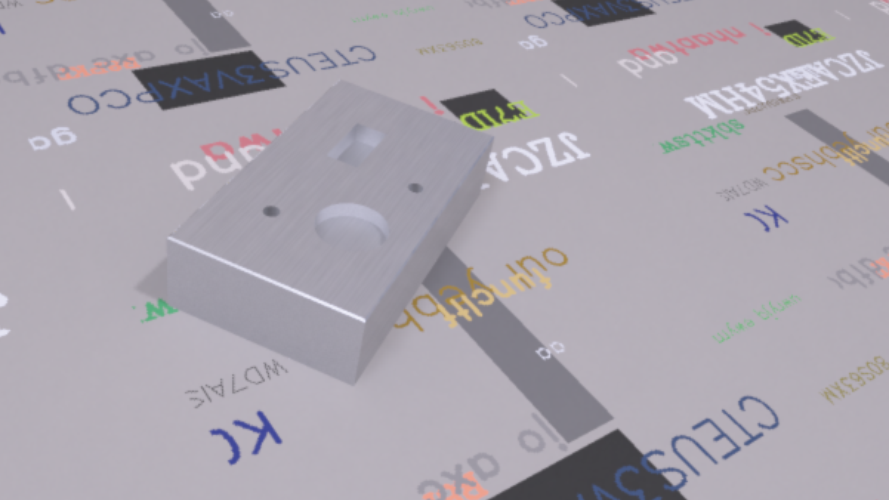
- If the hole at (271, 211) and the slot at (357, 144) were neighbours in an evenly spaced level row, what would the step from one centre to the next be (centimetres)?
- 4.2cm.
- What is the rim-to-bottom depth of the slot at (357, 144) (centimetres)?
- 0.6cm.
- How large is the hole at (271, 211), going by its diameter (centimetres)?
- 0.5cm.
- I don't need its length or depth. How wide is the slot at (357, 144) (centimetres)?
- 1.0cm.
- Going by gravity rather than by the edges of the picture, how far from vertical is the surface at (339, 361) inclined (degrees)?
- 0°.
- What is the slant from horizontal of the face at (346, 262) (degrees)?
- 0°.
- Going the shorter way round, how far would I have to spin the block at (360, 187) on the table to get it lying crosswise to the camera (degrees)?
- 68°.
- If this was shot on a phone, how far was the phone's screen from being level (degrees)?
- 51°.
